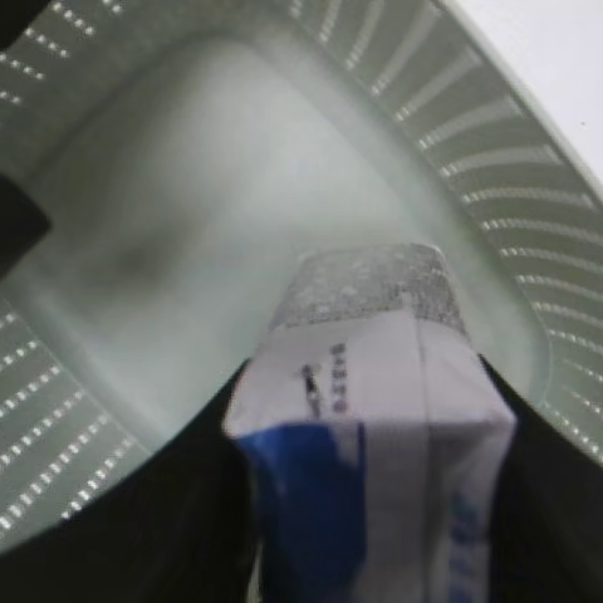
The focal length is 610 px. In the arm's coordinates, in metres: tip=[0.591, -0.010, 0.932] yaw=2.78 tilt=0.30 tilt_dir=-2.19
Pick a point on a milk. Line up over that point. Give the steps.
Milk: pixel (368, 426)
Where the gripper would land: (364, 408)
Gap right in the picture ≈ -0.003 m
Gap up in the picture ≈ 0.011 m, ignoring height (the point only appears below the landing spot because of the viewpoint)
Picture right, in the arm's axes = (cos(yaw), sin(yaw)) = (cos(2.78), sin(2.78)) = (-0.935, 0.354)
Picture up, in the arm's axes = (-sin(yaw), cos(yaw)) = (-0.354, -0.935)
Move = gap right · picture right + gap up · picture up = -0.003 · (-0.935, 0.354) + 0.011 · (-0.354, -0.935) = (-0.001, -0.011) m
Target = tip + move = (0.591, -0.010) + (-0.001, -0.011) = (0.590, -0.021) m
Distance to move = √((-0.001)² + (-0.011)²) = 0.011 m
Lined up before moving (within 0.02 m)? 0.011 < 0.02, so yes
